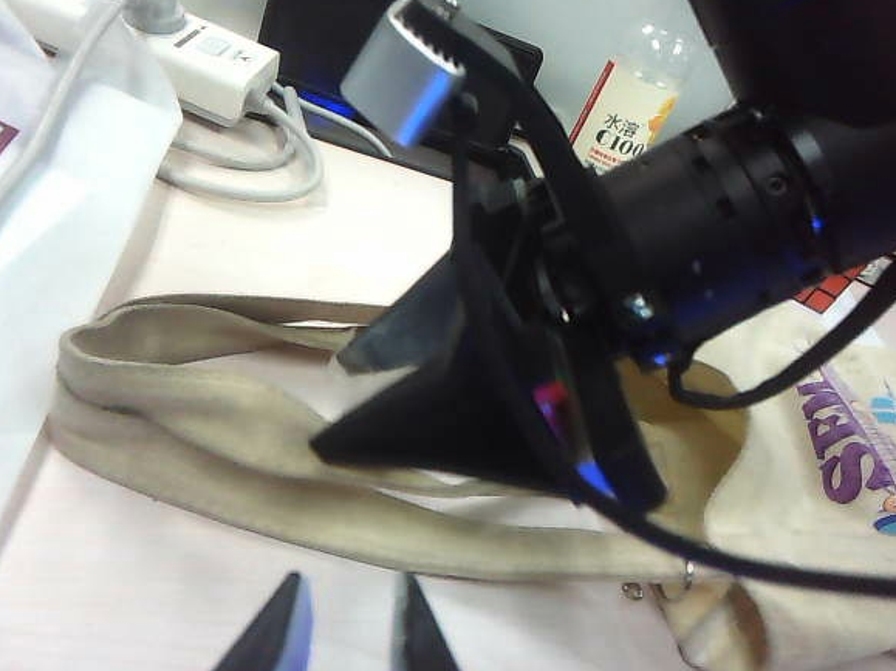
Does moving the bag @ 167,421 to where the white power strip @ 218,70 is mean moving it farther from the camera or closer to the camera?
Farther.
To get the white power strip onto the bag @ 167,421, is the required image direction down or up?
Down.
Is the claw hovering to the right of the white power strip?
Yes.
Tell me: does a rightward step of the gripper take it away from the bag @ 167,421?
Yes.
